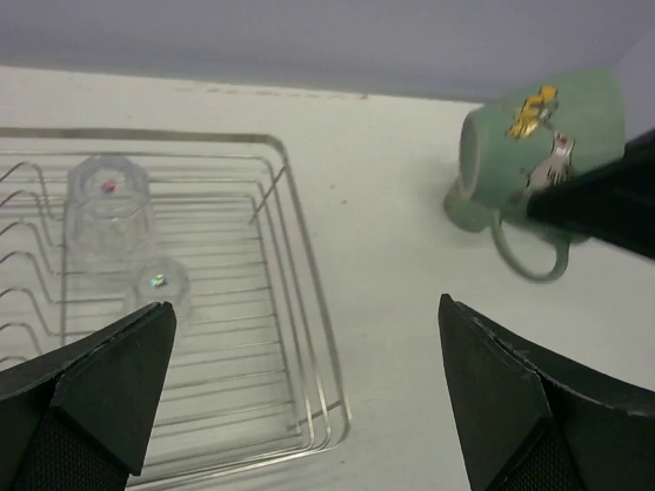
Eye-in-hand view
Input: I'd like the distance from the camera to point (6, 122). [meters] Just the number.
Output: 0.515
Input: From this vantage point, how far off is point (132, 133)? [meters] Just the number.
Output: 0.431
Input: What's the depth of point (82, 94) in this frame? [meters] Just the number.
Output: 0.568
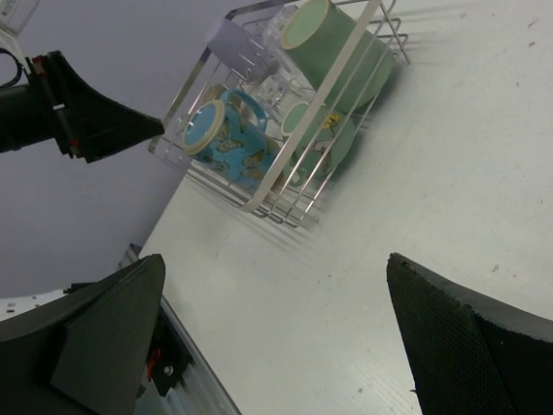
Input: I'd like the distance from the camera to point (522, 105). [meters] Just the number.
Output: 0.345
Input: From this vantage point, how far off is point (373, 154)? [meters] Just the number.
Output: 0.448
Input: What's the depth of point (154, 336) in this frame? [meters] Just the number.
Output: 0.571
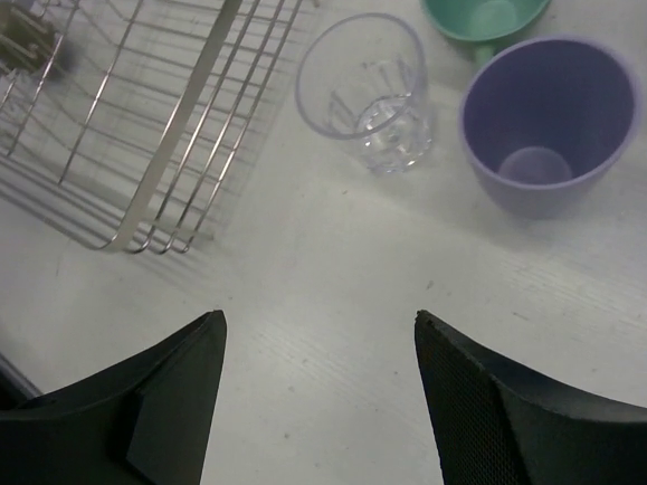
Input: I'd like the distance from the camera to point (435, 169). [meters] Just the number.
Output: 0.329
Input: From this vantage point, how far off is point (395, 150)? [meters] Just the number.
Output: 0.319
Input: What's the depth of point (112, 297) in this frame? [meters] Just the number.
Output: 0.433
